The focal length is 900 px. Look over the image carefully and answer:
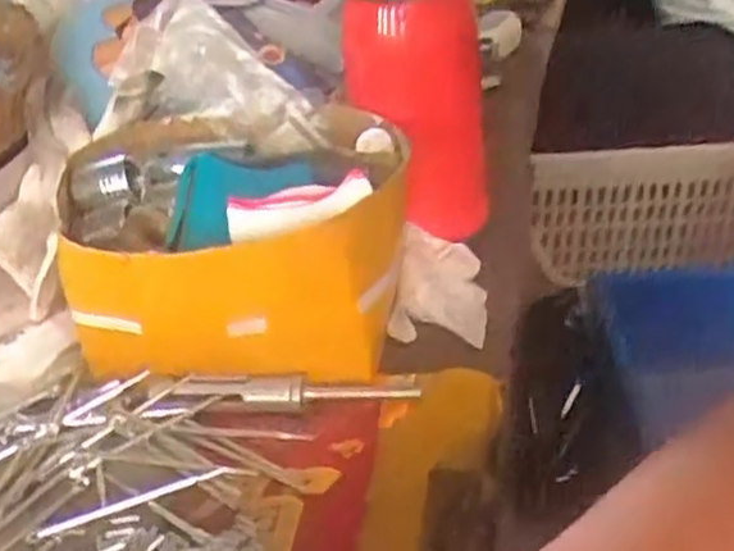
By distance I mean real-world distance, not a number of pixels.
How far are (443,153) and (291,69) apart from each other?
13.1 cm

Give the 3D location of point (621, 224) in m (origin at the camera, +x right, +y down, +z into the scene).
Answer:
(0.386, -0.077, 1.347)

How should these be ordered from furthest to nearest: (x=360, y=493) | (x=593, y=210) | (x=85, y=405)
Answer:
(x=593, y=210) → (x=85, y=405) → (x=360, y=493)

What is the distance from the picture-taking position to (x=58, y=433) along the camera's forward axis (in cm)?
43.9

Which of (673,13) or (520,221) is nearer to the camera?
(520,221)

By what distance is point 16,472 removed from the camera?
42.7 centimetres

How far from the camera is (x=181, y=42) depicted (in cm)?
52.7

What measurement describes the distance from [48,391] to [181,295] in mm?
89

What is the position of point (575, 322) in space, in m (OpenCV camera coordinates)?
(0.220, 0.049, 0.939)

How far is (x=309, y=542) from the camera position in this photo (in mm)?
378

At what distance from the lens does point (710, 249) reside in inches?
54.49

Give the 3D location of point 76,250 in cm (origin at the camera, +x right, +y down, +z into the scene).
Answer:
(-13.7, -1.2, 42.7)

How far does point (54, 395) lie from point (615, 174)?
1.06m

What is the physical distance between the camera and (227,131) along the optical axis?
516mm

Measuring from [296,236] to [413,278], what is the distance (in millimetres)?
107

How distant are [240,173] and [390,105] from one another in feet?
0.60

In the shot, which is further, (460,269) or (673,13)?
(673,13)

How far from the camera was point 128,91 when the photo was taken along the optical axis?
513 mm

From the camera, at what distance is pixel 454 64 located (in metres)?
0.55

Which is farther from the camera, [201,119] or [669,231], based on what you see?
[669,231]

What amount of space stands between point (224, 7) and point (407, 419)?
41.7 centimetres

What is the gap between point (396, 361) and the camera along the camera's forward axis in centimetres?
48.1

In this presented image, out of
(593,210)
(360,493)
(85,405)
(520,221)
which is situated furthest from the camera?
(593,210)
